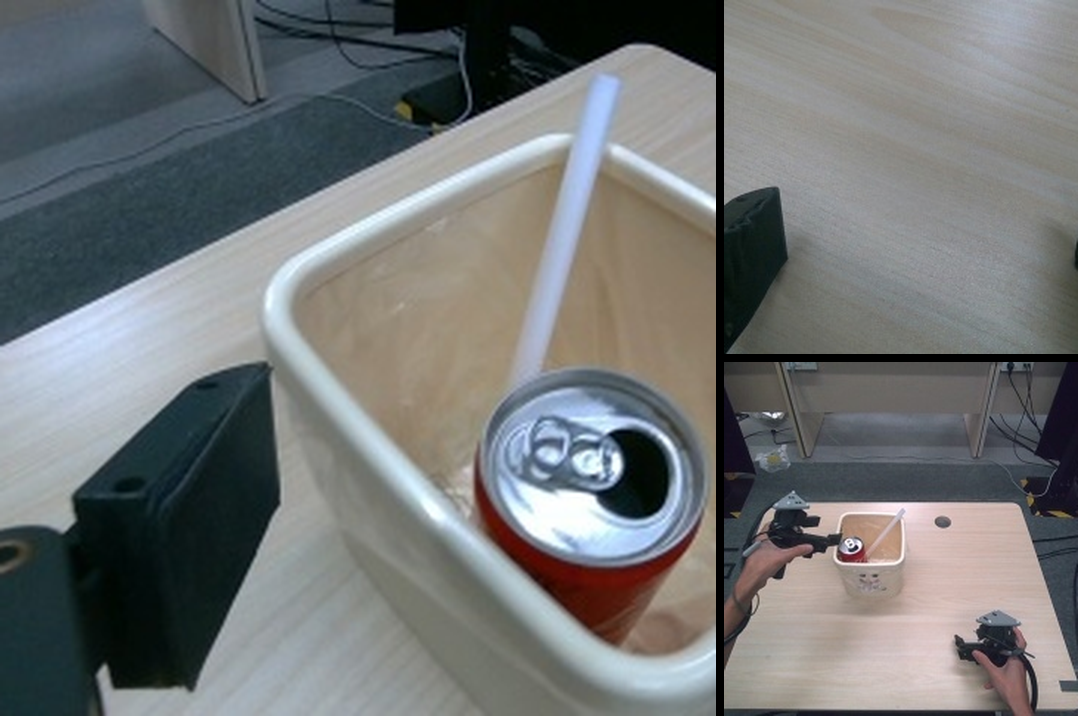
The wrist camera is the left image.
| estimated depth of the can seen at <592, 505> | 15.2 cm |
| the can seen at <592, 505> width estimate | 5.4 cm |
